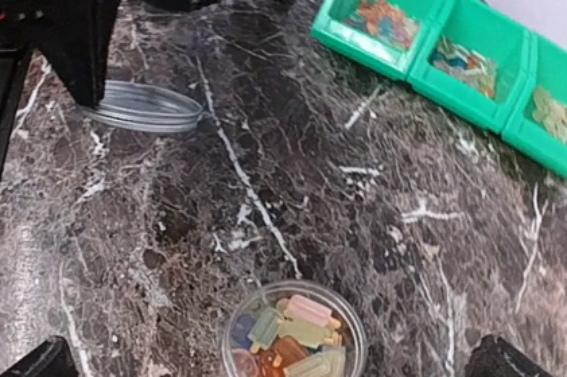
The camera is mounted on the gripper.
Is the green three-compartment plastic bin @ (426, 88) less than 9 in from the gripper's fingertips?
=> No.
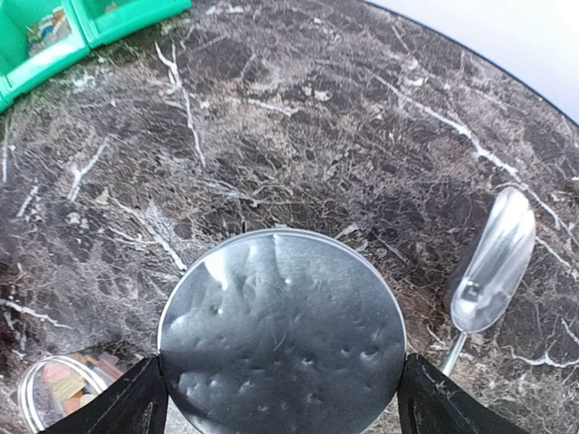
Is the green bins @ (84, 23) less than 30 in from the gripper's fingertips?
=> Yes.
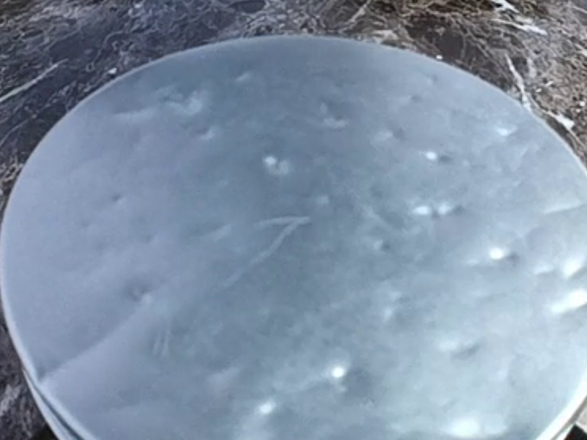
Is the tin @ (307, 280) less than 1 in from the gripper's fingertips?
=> No.
